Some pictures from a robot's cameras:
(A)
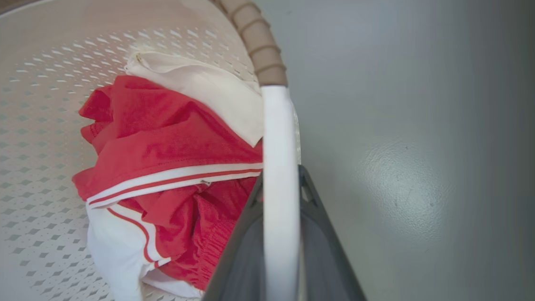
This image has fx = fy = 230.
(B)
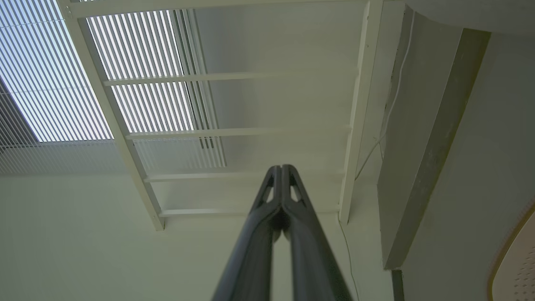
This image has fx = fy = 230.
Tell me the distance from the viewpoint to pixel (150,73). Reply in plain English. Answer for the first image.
Close to 18.6 centimetres.
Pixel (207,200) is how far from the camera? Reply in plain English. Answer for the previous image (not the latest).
18.2 centimetres from the camera.
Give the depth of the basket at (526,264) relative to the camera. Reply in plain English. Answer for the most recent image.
It's roughly 33.6 centimetres from the lens.
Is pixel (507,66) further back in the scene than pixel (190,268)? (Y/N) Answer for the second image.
N
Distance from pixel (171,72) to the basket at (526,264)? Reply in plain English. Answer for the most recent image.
About 100.5 centimetres, straight-line.
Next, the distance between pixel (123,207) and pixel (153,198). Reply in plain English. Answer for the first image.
That's roughly 3.4 centimetres.
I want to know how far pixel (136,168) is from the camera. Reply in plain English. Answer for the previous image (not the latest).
Roughly 16.5 centimetres.
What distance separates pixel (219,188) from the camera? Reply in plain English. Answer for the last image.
108.0 centimetres, roughly.
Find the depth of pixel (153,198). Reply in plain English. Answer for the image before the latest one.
Its depth is about 17.5 centimetres.
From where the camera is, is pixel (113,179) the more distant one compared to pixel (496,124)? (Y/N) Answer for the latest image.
Y
